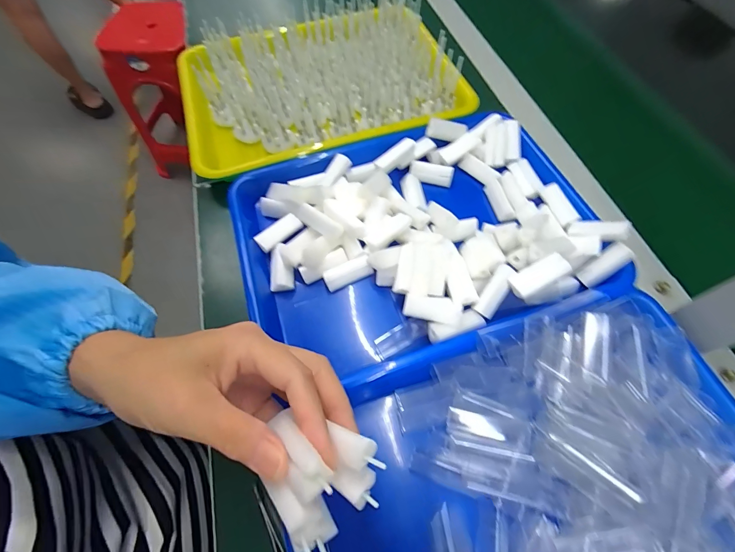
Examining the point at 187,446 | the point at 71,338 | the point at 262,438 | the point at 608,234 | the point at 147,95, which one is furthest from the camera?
the point at 147,95

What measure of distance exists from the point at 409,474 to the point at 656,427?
171 mm

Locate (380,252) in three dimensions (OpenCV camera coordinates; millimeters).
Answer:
(12, -21, 305)

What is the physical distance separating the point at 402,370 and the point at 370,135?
260 mm

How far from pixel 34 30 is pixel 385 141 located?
1.490 metres

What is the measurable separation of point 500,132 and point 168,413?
0.390 m

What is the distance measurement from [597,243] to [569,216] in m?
0.041

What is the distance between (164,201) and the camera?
1.295m

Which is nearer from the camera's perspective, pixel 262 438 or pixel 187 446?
pixel 262 438

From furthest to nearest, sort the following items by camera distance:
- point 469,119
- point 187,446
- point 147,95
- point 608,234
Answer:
point 147,95 → point 469,119 → point 187,446 → point 608,234

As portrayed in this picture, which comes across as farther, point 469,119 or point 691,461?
point 469,119

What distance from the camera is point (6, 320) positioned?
21.8 centimetres

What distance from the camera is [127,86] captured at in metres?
1.018

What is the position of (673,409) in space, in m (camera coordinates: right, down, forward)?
(0.213, 0.093, 0.233)

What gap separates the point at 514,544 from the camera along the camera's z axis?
22.1cm

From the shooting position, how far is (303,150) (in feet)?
1.227

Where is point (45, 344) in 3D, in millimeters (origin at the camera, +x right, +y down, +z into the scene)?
(-190, 40, 208)

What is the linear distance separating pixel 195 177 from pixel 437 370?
33.0 centimetres

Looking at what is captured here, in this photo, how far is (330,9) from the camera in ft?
1.382

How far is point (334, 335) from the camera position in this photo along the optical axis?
304 millimetres

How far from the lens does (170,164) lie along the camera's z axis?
1244 millimetres

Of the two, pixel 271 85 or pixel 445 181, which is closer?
pixel 445 181

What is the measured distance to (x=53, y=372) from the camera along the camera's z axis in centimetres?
20.4
